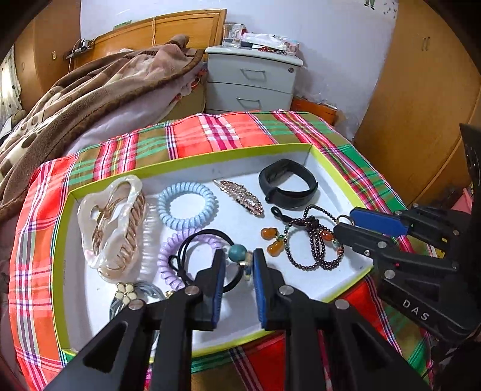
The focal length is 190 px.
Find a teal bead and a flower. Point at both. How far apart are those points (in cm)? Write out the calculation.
Teal bead: at (237, 253), depth ~ 12.9 cm
Flower: at (126, 294), depth ~ 10.3 cm
Offset across the image ~ 8.5 cm
Depth offset = 12.9 - 10.3 = 2.6 cm
Straight-line distance = sqrt(offset across the image**2 + depth offset**2) = sqrt(8.5**2 + 2.6**2) = 8.9 cm
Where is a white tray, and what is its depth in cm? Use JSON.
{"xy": [239, 326], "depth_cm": 11.2}
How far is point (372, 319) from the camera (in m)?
0.11
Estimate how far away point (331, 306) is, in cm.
6.5
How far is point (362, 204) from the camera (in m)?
0.15
